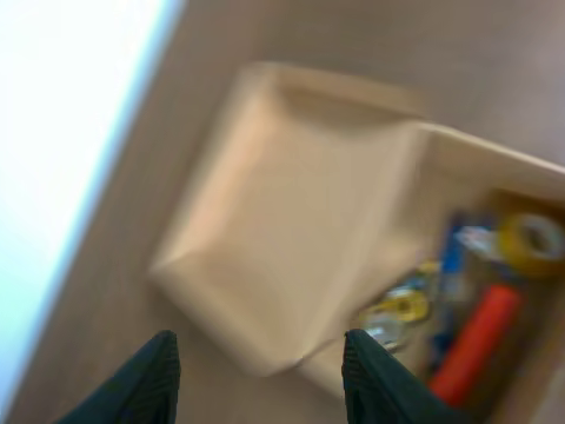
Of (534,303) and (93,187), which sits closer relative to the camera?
(534,303)

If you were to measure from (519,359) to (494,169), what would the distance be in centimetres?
14.9

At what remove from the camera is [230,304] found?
30.5 cm

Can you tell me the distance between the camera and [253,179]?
1.114 feet

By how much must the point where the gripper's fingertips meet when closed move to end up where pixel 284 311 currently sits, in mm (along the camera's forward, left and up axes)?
(200, -6, -43)

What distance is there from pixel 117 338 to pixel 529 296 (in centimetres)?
44.1

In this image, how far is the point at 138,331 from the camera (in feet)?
1.492

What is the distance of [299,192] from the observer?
12.30 inches

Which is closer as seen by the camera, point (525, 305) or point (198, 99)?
point (525, 305)

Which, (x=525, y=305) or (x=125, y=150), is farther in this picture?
(x=125, y=150)

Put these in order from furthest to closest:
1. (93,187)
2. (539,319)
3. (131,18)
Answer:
(93,187) > (131,18) > (539,319)

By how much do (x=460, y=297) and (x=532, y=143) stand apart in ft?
0.478

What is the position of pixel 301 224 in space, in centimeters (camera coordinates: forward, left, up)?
(30.5, -1.5, -1.0)

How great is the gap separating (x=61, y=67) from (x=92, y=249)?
228mm

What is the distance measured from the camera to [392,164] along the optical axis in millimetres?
275

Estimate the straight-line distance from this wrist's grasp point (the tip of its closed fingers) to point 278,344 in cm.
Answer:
19.9

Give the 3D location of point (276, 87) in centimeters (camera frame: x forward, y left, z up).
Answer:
(33.2, 0.6, 10.8)

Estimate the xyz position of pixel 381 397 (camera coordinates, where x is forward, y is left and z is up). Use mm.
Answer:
(68, -17, -33)

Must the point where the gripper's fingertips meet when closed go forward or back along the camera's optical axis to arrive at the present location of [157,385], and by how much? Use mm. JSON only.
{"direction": "back", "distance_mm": 20}

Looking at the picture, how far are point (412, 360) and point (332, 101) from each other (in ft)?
0.775

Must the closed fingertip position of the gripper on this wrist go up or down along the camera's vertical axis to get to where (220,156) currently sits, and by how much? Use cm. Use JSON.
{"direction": "up", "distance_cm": 8.2}

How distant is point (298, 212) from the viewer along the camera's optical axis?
309 millimetres

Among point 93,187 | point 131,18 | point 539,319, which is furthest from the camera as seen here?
point 93,187

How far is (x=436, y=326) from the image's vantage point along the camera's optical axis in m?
0.339

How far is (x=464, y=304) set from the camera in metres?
0.335

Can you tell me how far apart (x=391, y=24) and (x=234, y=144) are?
0.210m

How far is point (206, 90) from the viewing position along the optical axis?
18.27 inches
